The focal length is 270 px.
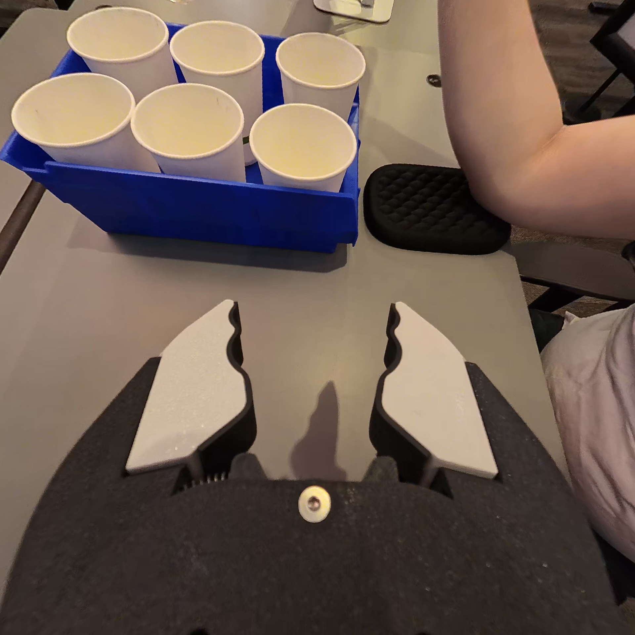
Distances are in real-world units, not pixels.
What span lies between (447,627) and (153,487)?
5.5 cm

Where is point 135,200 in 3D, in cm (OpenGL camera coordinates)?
(-16.5, 10.7, -24.2)

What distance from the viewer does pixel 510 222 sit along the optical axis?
0.32 metres

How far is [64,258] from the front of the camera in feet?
0.95

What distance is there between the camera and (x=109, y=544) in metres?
0.05

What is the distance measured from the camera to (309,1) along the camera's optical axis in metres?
0.58

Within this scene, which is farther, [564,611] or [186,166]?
[186,166]

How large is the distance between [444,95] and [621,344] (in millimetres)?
344

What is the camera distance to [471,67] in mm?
254

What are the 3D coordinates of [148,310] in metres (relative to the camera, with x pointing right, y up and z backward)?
(-0.175, 0.007, -0.276)

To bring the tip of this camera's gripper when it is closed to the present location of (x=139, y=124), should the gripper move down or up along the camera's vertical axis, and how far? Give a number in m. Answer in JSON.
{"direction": "up", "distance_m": 0.154}

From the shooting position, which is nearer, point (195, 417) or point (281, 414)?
point (195, 417)

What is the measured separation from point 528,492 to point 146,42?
0.46 metres

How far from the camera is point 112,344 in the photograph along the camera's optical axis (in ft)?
0.86

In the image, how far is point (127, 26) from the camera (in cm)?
27.6

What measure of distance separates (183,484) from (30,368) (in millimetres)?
305

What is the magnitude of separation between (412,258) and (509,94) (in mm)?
169

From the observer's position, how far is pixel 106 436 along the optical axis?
0.210ft

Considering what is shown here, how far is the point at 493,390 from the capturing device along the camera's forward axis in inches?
3.12

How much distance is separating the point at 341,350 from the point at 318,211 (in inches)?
5.38

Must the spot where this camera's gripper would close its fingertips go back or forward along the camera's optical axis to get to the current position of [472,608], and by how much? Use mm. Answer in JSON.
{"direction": "back", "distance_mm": 106}

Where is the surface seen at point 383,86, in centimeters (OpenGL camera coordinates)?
(11.0, 38.2, -44.1)

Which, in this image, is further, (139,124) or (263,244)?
(263,244)

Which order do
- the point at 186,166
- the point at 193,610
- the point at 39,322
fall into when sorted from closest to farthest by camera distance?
the point at 193,610 → the point at 186,166 → the point at 39,322

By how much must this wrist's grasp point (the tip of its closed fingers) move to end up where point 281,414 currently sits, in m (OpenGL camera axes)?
(-0.033, -0.099, -0.106)

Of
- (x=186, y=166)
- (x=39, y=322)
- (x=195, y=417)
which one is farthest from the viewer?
(x=39, y=322)

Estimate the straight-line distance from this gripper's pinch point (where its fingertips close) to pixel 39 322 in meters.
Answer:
0.30
